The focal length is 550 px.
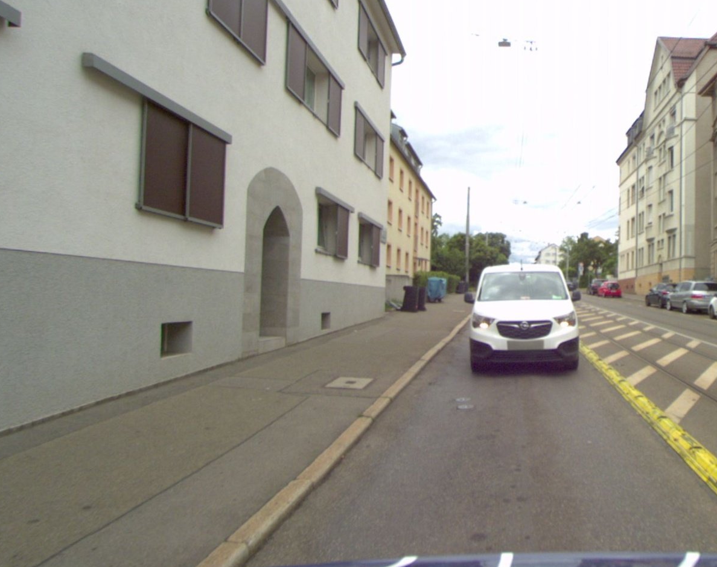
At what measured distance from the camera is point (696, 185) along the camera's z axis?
109 feet

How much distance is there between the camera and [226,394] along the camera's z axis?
25.5ft

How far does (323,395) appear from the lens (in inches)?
302

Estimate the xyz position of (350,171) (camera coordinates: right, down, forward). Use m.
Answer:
(-0.01, -2.91, 14.87)

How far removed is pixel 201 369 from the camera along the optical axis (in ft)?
27.5

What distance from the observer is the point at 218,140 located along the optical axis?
862 centimetres

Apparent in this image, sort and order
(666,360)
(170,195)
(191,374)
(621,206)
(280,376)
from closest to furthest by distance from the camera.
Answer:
(170,195), (191,374), (280,376), (666,360), (621,206)

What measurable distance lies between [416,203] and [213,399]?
116 ft

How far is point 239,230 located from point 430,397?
13.1 ft

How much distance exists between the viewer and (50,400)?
6.00 metres

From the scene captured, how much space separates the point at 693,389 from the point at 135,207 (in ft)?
24.8

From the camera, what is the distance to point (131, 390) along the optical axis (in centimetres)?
704

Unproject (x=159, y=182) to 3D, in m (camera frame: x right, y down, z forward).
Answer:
(-2.18, -1.19, 7.33)

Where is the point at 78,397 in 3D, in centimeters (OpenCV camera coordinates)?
(-255, 111, 631)

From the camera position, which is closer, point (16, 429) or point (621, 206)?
point (16, 429)

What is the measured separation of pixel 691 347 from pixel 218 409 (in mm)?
10220

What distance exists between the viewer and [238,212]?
9.27 meters

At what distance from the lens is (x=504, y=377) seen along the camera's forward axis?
350 inches

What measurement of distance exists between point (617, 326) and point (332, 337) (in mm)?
9401

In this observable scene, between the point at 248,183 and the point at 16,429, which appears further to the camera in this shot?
the point at 248,183

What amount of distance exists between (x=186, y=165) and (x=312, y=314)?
5.18 meters

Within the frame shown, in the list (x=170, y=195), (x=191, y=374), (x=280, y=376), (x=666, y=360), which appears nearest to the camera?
(x=170, y=195)
